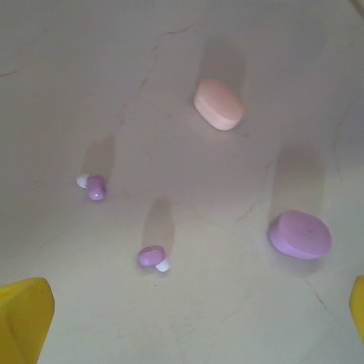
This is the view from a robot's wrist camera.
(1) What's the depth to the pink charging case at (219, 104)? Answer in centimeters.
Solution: about 31.6 cm
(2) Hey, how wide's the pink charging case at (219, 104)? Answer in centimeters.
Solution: about 6.0 cm
